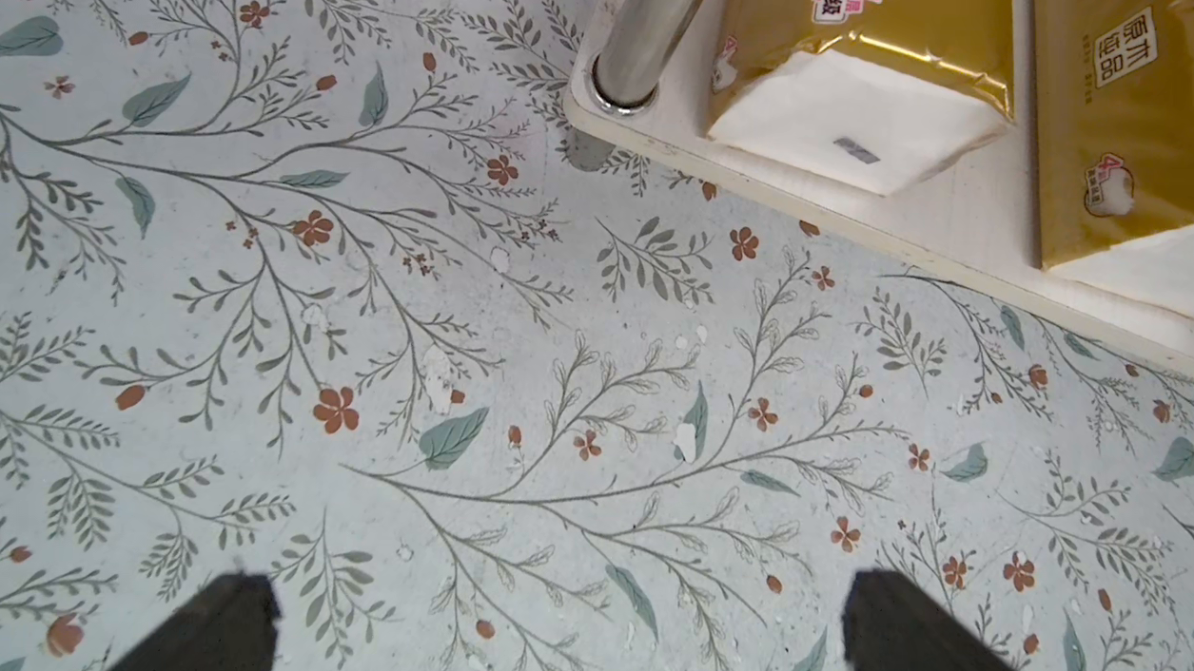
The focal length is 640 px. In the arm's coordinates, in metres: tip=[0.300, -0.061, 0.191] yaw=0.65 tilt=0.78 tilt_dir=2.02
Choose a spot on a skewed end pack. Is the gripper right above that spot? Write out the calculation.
Skewed end pack: at (864, 50)
Where the gripper would land: (490, 507)
Gap right in the image ≈ 0.101 m
Gap up in the image ≈ 0.131 m
Image right, in the arm's axes = (cos(yaw), sin(yaw)) = (cos(0.65), sin(0.65)) = (0.796, 0.605)
Image up, in the arm's axes = (-sin(yaw), cos(yaw)) = (-0.605, 0.796)
Move = gap right * image right + gap up * image up = 0.101 * (0.796, 0.605) + 0.131 * (-0.605, 0.796) = (0.001, 0.165) m
Target = tip + move = (0.300, -0.061) + (0.001, 0.165) = (0.301, 0.104) m
Length of the move = sqrt(0.001^2 + 0.165^2) = 0.165 m
Lined up (within 0.02 m)? 0.165 >= 0.02, so no
